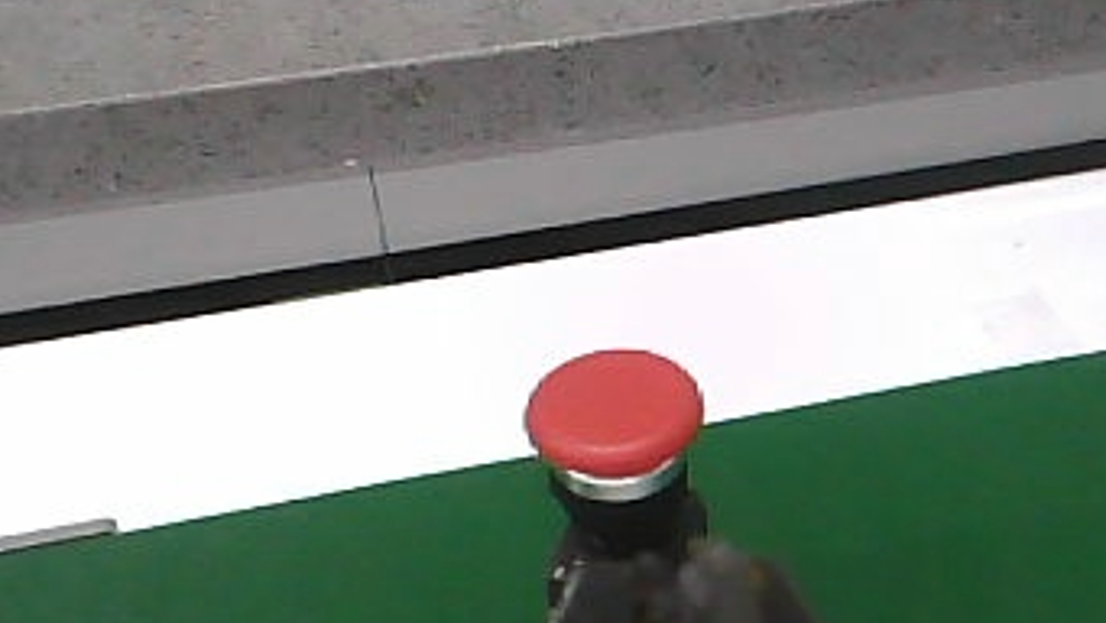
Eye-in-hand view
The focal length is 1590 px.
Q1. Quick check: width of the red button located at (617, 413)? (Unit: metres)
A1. 0.036

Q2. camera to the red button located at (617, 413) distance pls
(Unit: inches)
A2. 12.6

